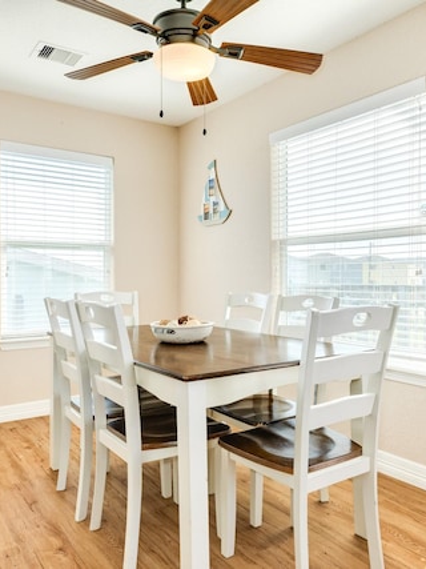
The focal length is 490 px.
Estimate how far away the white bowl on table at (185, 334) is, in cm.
210.2
